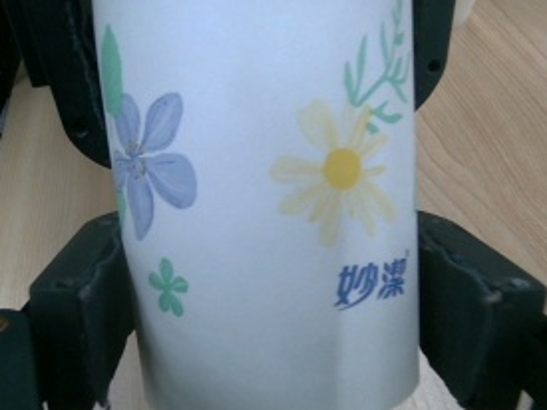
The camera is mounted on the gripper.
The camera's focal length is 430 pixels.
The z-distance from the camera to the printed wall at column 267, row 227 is 60 millimeters.
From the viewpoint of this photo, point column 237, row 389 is 66 millimeters away.
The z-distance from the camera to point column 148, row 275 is 68 millimeters.
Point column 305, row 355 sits 65 millimeters from the camera.
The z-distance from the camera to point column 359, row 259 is 65 millimeters.
